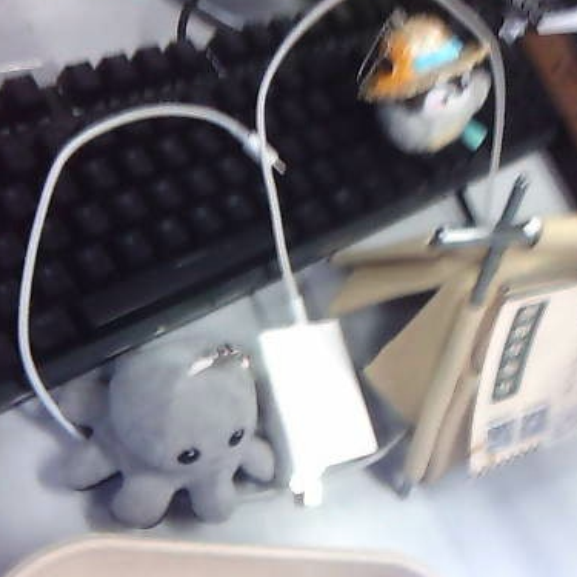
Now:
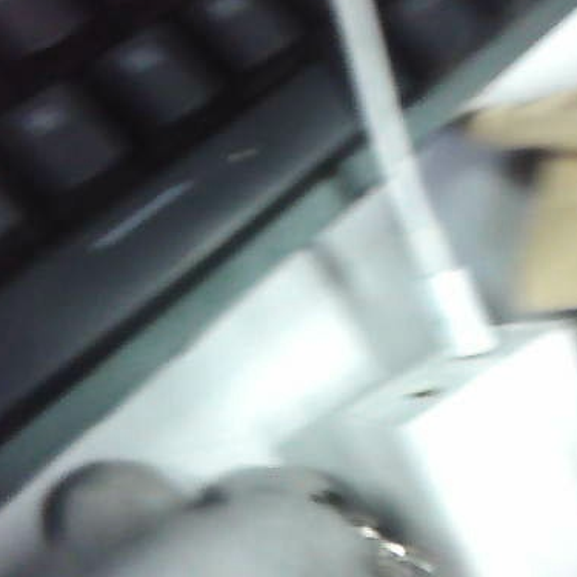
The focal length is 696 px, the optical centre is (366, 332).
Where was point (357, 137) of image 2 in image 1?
[273, 249]
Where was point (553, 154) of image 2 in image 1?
[355, 268]
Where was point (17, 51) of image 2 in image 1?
[162, 205]
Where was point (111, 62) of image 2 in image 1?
[190, 212]
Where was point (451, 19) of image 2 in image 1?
[317, 215]
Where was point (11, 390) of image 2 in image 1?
[142, 300]
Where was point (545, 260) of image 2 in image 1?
[339, 297]
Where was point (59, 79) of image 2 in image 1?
[173, 215]
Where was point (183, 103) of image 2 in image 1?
[212, 227]
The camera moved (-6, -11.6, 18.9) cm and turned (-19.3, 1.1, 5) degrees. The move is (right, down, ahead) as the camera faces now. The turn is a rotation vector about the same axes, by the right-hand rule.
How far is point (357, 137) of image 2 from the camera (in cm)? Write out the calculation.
In image 1: (273, 249)
Lens distortion: small
With the camera's turn undone = (273, 249) rotated by (19.3, -1.1, -5) degrees = (230, 1)
Shift in y = 1 - 137 = -136 px
Pixels from centre = 1 - 332 = -331 px
Depth = (focal length * move down - pixels from centre * move ahead) / shift = (696 * (-11.6) - (-331) * 18.9) / (-136) = (-8073.6 - (-6255.9)) / (-136) = -1817.7 / (-136) = 13.4 cm
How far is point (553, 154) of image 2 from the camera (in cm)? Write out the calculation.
In image 1: (355, 268)
Lens distortion: small
With the camera's turn undone = (355, 268) rotated by (19.3, -1.1, -5) degrees = (323, 16)
Shift in x = 323 - 553 = -230 px
Pixels from centre = 323 - 366 = -43 px
Depth = (focal length * move right - pixels from centre * move ahead) / shift = (696 * (-6) - (-43) * 18.9) / (-230) = (-4176 - (-812.7)) / (-230) = -3363.3 / (-230) = 14.6 cm
